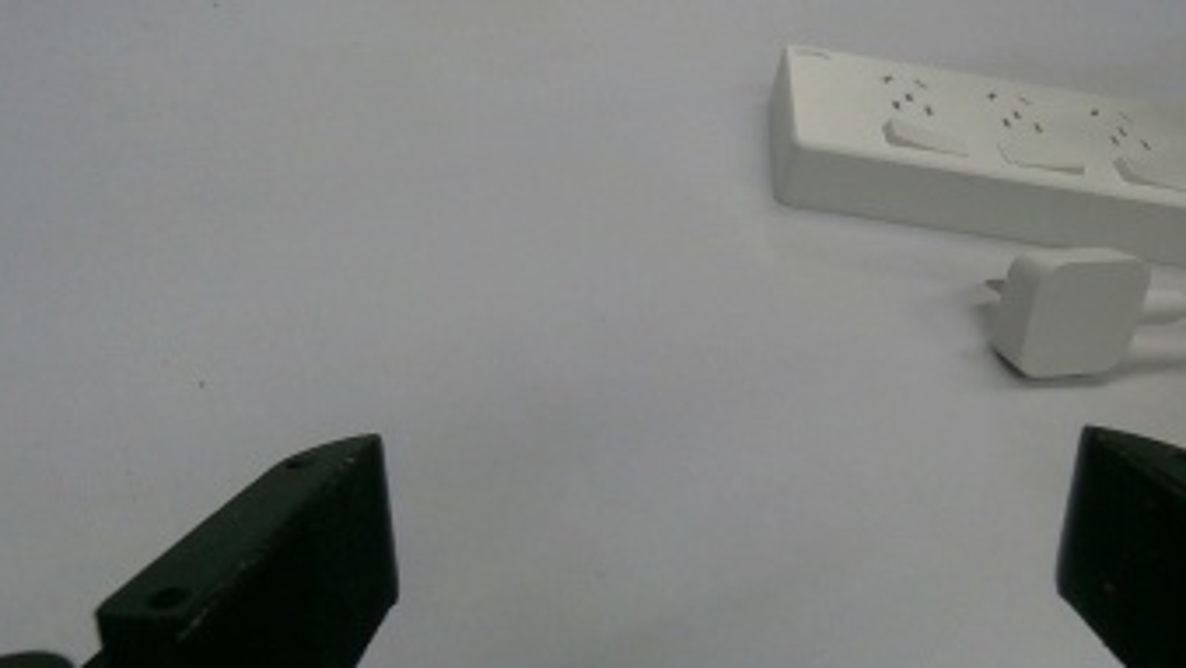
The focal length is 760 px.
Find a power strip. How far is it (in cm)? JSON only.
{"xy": [911, 145], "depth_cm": 27.0}
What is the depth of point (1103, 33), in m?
0.453
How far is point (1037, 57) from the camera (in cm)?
41.3
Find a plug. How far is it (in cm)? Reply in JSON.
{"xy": [1072, 306], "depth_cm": 21.7}
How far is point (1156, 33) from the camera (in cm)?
46.3
